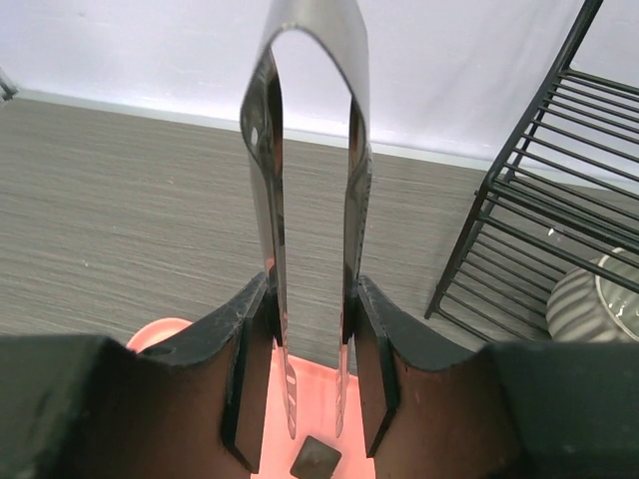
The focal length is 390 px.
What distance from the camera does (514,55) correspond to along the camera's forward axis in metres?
0.38

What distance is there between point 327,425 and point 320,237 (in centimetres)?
17.9

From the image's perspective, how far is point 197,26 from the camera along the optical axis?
0.45m

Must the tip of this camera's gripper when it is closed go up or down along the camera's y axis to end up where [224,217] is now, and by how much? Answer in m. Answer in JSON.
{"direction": "up", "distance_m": 0.042}

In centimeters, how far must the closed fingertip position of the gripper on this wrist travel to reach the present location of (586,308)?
21.2

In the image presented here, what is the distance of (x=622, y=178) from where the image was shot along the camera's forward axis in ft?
1.41

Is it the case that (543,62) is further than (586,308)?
Yes

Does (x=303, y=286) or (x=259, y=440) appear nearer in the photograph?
(x=259, y=440)

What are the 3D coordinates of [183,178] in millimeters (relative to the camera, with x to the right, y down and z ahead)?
(-161, -71, 456)

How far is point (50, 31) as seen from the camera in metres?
0.51

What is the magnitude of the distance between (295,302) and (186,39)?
13.53 inches

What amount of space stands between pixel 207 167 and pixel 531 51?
0.37 m

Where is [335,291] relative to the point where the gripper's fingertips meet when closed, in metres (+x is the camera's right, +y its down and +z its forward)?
(0.017, 0.031, 0.214)

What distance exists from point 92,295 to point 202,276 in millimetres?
104

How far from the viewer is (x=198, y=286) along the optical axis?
36.9 cm

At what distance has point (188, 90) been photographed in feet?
1.71

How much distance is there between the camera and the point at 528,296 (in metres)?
0.35

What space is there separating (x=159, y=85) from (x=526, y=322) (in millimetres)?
525

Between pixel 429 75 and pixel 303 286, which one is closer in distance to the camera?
pixel 303 286

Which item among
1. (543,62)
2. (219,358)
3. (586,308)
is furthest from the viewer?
(543,62)

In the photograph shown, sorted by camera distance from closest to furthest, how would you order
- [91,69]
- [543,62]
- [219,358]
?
1. [219,358]
2. [543,62]
3. [91,69]

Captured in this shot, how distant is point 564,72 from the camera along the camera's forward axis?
1.054 ft

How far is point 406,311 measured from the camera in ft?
1.15

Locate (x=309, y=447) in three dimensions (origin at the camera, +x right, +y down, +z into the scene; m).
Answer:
(-0.008, 0.144, 0.269)

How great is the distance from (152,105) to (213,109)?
0.10 meters

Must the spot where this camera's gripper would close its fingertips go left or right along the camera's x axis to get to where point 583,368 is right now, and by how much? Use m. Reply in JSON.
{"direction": "right", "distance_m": 0.025}

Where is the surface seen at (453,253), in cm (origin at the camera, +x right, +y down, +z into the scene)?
(9.0, 1.0, 26.4)
